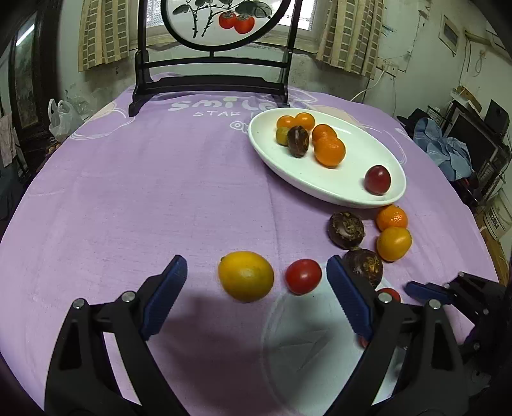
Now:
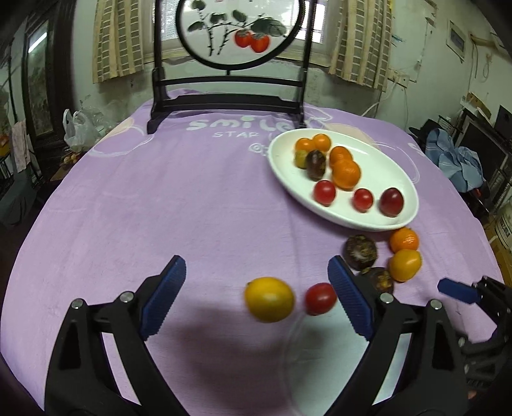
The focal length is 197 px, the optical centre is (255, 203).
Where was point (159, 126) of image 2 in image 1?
[141, 109]
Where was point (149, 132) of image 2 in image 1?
[131, 114]
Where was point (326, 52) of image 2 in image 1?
[314, 39]
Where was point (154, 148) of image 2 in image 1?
[134, 129]
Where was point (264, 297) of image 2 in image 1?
[240, 274]
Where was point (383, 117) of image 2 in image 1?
[370, 103]
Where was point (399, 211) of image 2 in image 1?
[386, 189]
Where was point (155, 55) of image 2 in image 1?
[139, 37]
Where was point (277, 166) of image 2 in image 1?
[258, 142]
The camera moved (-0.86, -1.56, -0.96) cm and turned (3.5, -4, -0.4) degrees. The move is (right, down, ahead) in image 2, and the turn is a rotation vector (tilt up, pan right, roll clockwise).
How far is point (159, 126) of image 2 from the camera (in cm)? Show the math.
Match in image 1: (141, 109)
Lens distortion: too large to triangulate
Depth by eye ≈ 39.8 cm
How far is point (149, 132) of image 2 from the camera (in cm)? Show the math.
Match in image 1: (131, 114)
Lens distortion: too large to triangulate
Depth by eye ≈ 37.9 cm
